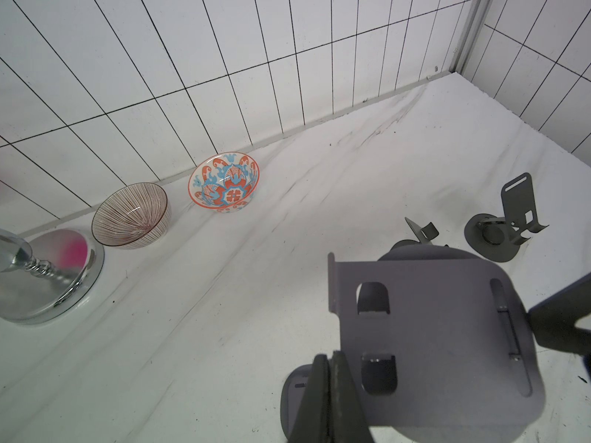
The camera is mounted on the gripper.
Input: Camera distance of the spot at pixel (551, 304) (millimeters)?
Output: approx. 98 millimeters
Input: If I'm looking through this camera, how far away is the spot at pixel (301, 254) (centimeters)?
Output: approx. 40.6 centimeters
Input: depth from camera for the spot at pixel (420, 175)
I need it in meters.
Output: approx. 0.456 meters
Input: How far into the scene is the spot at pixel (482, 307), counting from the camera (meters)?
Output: approx. 0.095 meters
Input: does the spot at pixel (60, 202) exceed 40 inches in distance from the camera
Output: no
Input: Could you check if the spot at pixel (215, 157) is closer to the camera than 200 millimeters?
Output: no
